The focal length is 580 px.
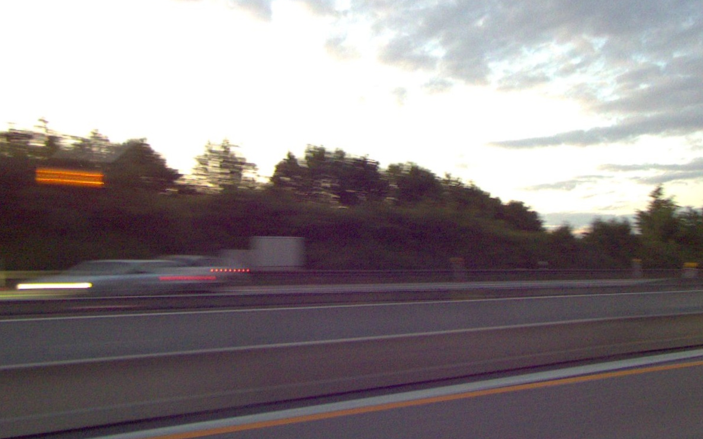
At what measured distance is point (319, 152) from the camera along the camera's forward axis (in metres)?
56.2

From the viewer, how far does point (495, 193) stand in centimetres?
8016

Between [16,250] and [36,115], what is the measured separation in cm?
2315

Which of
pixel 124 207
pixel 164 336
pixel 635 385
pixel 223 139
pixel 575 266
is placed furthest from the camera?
pixel 223 139

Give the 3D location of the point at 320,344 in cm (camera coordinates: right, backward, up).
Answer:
(-32, -594, -123)

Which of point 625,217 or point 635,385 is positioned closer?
point 635,385

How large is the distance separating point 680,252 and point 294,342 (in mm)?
61249

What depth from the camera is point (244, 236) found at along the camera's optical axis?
35076 millimetres

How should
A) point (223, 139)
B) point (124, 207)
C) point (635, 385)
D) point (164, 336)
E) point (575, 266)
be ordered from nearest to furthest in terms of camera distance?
point (164, 336), point (635, 385), point (124, 207), point (575, 266), point (223, 139)

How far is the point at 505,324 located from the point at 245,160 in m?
47.3

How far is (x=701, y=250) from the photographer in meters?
60.8

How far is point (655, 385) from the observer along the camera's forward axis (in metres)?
6.66

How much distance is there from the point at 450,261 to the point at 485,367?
3361 centimetres

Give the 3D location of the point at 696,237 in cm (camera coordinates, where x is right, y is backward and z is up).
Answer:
(3561, -6075, -183)

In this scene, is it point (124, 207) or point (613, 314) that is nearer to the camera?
point (613, 314)

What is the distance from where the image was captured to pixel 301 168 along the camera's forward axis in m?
55.0

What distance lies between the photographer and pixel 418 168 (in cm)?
6249

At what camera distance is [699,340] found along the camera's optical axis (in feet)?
32.3

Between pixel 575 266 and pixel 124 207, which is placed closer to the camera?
pixel 124 207

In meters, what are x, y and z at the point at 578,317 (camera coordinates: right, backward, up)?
(3.67, -9.43, -1.53)

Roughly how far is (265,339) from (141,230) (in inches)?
1050

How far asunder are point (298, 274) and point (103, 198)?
10574 millimetres

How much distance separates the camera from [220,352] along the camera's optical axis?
17.6ft
